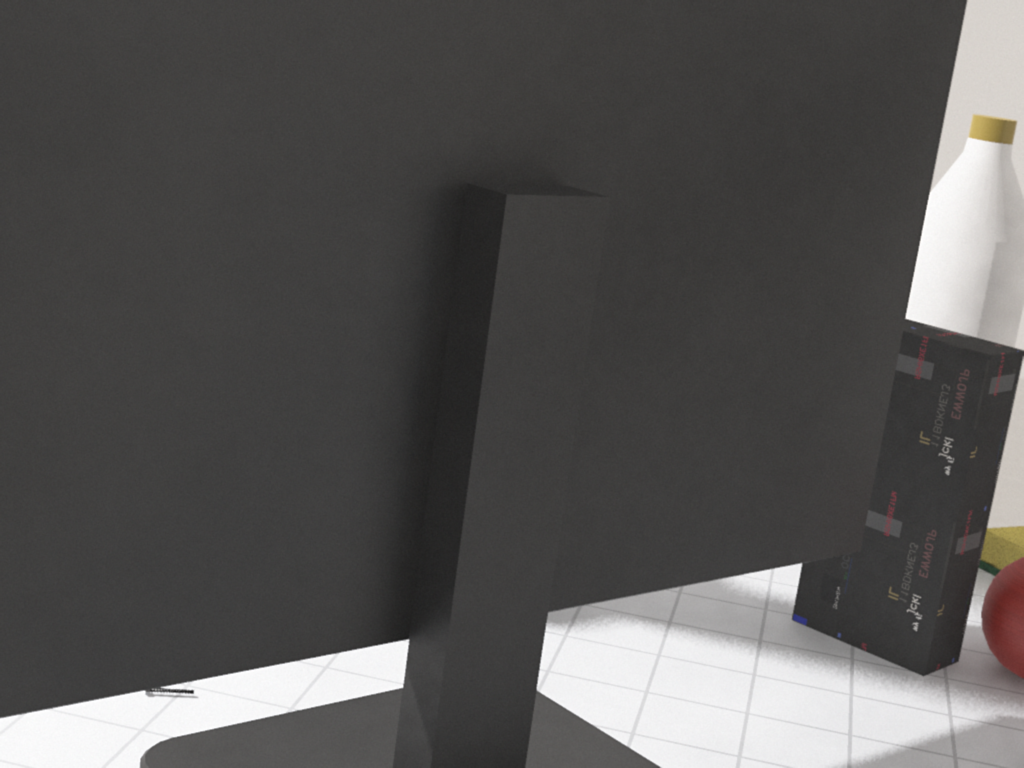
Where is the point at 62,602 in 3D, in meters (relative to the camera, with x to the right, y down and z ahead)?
(-0.161, 0.078, 0.594)

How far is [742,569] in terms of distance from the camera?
844mm

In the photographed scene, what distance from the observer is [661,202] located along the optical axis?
73.5 cm

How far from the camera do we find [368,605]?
0.688 m

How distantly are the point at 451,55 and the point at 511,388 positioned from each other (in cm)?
13.4

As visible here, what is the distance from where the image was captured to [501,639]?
706mm

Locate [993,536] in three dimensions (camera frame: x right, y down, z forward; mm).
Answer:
(338, 107, 1166)

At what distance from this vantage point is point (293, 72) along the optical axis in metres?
0.596

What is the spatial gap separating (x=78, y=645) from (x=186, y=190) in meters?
0.170

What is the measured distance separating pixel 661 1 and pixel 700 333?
15.8 centimetres

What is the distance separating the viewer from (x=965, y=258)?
3.667 ft

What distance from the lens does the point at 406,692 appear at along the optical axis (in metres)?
0.709

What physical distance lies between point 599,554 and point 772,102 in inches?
8.79

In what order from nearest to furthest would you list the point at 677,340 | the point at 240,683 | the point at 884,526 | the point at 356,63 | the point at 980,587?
the point at 356,63 < the point at 677,340 < the point at 240,683 < the point at 884,526 < the point at 980,587

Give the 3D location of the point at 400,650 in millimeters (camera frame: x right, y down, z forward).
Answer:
(-61, 145, 903)

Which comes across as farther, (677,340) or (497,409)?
(677,340)

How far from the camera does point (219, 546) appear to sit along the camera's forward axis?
0.631m

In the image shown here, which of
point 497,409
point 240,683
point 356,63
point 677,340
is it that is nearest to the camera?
point 356,63

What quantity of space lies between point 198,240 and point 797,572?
2.080 ft

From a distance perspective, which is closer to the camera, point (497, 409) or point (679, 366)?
point (497, 409)

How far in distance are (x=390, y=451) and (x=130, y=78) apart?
19.1cm

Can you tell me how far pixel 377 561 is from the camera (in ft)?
2.246
